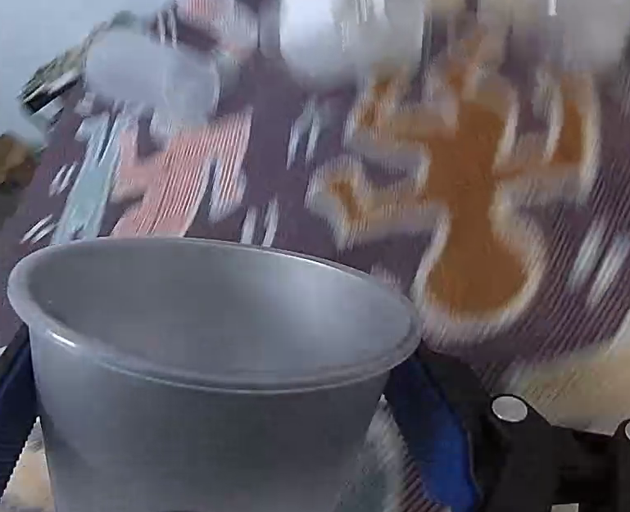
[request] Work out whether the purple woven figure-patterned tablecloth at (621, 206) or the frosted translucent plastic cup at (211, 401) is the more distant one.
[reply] purple woven figure-patterned tablecloth
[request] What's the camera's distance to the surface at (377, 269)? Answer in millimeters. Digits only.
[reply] 239
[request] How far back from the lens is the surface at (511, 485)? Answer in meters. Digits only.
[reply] 0.070
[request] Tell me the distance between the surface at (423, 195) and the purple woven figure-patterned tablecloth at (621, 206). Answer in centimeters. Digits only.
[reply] 10.0
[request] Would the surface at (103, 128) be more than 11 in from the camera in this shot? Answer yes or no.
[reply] yes
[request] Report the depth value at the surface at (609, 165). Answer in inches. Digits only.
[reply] 7.7
